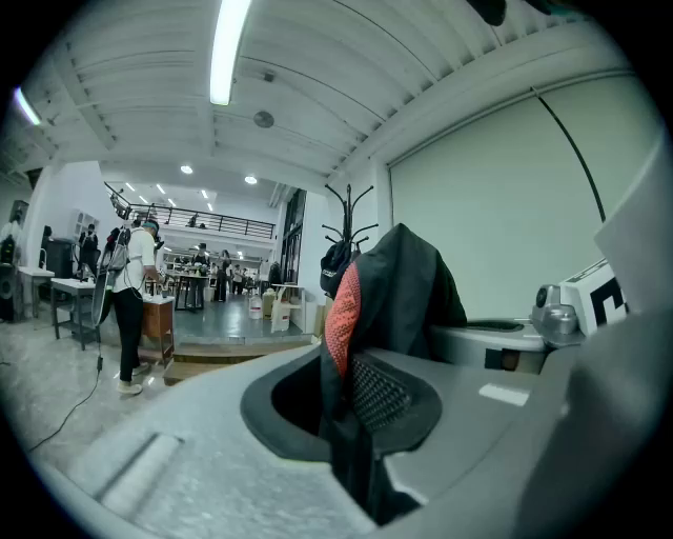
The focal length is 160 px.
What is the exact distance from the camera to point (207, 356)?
52.76 inches

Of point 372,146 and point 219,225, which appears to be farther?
point 219,225

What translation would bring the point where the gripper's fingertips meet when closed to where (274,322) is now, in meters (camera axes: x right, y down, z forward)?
(-0.964, 0.827, 2.204)

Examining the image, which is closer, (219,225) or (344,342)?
(344,342)

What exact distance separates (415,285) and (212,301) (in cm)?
488.7

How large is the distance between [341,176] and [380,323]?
2518 mm

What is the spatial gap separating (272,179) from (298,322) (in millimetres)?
2389

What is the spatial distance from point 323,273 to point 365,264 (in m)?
0.740

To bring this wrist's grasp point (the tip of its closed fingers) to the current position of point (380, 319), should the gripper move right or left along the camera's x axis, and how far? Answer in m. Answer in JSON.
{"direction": "right", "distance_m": 0.022}

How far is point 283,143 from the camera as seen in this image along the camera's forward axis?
5.794 ft

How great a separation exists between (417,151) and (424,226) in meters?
0.908

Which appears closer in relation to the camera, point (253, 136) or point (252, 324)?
point (253, 136)

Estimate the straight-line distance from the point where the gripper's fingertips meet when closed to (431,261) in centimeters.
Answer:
8.7

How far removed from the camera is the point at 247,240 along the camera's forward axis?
550.2cm

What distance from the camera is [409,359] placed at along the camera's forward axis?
7.3cm

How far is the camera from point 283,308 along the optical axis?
2.439 metres

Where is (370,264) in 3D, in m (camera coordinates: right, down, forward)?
(0.023, -0.001, 0.104)

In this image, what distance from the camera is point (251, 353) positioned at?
1.672 metres

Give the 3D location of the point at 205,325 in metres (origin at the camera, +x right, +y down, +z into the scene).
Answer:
(-2.054, 0.936, 1.996)

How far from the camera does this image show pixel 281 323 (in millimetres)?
2415

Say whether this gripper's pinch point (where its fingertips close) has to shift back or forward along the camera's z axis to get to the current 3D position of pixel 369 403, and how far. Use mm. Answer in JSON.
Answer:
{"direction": "back", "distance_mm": 36}

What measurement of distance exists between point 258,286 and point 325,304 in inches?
173.67

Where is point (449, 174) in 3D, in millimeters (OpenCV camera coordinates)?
(1004, -818, 1112)

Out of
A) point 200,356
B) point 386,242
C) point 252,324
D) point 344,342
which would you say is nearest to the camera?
point 344,342

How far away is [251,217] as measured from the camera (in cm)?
543.9

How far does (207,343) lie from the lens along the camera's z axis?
5.280ft

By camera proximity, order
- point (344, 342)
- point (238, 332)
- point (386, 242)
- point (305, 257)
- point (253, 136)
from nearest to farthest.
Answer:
point (344, 342)
point (386, 242)
point (253, 136)
point (238, 332)
point (305, 257)
